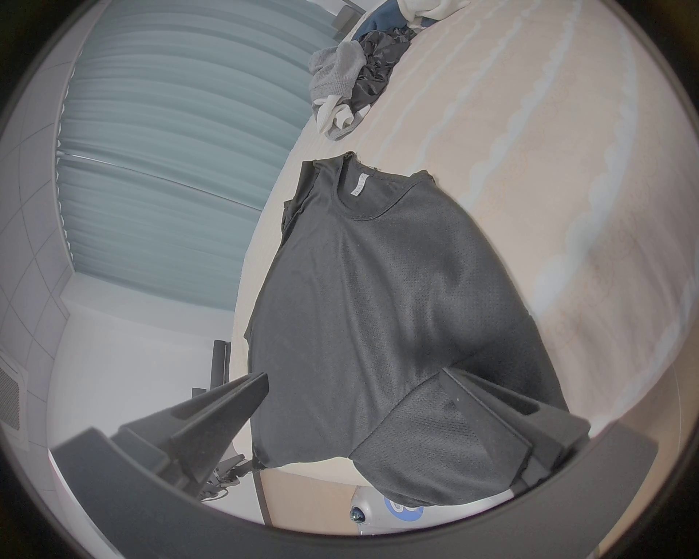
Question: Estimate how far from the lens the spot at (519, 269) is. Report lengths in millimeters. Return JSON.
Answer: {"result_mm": 81}

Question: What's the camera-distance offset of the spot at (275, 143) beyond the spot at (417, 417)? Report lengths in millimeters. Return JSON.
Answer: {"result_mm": 1114}

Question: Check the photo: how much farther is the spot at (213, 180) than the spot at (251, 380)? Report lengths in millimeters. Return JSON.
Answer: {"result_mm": 1170}

